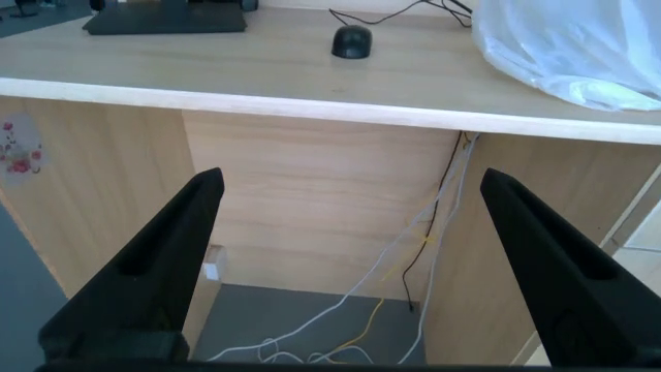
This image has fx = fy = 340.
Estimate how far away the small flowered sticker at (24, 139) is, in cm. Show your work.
Real size ~ 9.3 cm
Edges: (24, 113), (24, 180)
Size in the image = 180 - 113 = 67 px
Distance from the camera = focal length * real size / size in the image = 340 * 9.3 / 67 = 47.2 cm
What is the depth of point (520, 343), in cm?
55.0
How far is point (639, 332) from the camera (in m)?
0.066
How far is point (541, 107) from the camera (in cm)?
32.1
